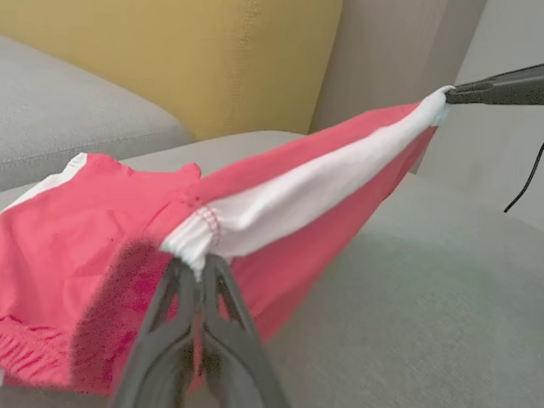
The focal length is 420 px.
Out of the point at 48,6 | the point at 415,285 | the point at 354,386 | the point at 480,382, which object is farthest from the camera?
the point at 48,6

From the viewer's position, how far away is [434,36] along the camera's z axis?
84.8 cm

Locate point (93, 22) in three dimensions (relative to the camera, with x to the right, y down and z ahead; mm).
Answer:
(-398, -410, 911)

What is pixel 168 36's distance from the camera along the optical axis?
785 millimetres

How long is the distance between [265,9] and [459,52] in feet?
1.657

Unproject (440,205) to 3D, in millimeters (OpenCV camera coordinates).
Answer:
(195, 4, 533)

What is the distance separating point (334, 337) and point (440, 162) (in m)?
0.968

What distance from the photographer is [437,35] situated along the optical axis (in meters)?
0.848

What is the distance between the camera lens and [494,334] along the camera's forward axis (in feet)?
1.103

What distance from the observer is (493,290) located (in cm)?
39.2

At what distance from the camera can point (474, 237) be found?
18.75 inches

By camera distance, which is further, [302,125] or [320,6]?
[302,125]

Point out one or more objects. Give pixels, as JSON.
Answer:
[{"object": "garment", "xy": [58, 284]}]

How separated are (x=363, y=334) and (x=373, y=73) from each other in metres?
0.742

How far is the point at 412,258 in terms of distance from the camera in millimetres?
394

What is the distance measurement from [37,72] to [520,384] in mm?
831

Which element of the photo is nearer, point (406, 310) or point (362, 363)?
point (362, 363)

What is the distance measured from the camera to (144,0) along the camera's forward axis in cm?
80.4
